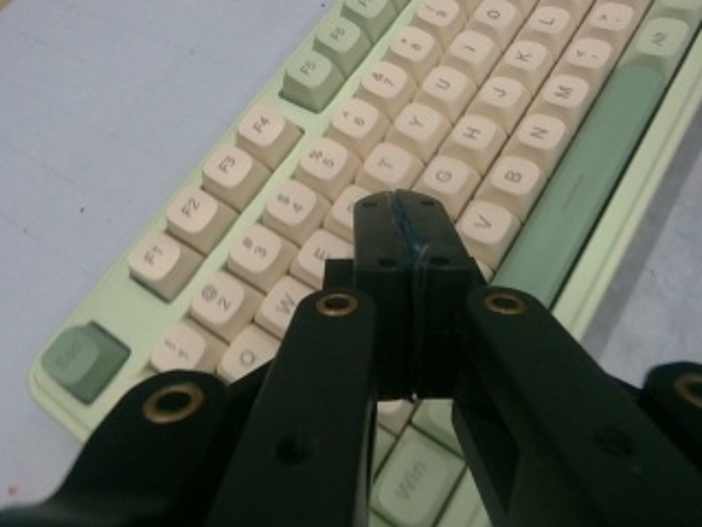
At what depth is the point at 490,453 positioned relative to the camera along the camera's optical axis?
0.240ft

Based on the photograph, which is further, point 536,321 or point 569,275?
point 569,275

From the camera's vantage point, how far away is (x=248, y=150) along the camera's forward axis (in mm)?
167

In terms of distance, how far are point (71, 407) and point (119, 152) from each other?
0.131 meters

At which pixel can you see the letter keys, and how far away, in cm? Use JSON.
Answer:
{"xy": [453, 154], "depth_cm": 15.7}

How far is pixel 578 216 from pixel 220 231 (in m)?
0.112

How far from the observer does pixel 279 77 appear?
185 mm

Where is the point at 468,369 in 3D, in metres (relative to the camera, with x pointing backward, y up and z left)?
(-0.082, -0.019, -0.020)

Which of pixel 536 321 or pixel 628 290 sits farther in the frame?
pixel 628 290

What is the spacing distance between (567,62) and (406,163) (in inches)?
2.66

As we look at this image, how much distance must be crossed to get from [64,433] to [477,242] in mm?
161

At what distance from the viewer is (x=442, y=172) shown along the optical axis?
0.152 meters

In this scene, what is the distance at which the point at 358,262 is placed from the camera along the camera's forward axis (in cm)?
8.9

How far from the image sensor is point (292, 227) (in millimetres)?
152

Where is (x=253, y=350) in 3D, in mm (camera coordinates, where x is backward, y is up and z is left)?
(-139, -25, 28)

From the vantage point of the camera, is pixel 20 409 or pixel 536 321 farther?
pixel 20 409

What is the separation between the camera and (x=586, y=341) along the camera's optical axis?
15.0 centimetres

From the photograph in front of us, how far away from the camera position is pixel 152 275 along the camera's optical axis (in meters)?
0.151
